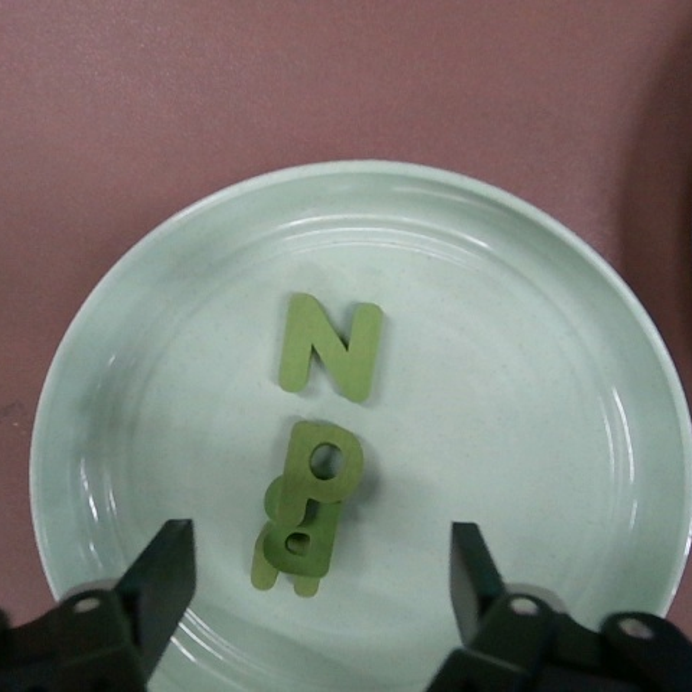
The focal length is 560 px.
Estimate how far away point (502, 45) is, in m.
0.172
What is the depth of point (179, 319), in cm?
17.8
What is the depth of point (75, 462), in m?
0.174
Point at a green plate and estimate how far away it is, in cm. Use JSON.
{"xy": [522, 414], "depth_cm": 18.4}
